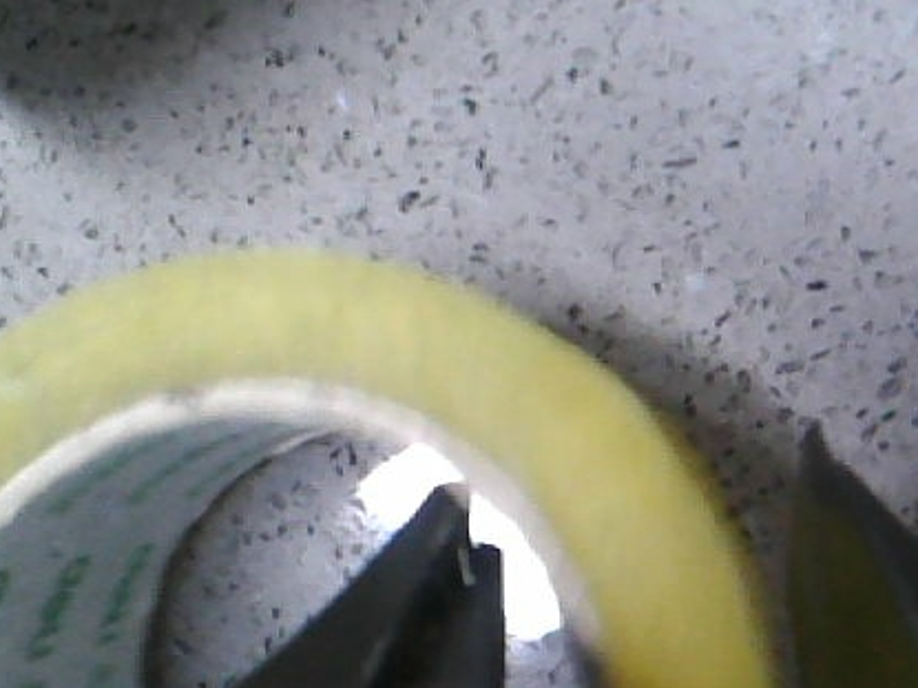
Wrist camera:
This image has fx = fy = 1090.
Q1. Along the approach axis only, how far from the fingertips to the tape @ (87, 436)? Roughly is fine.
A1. 5 millimeters

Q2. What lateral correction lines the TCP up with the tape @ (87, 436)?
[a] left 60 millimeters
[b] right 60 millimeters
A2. a

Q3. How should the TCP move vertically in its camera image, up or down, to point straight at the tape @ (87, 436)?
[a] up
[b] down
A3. a

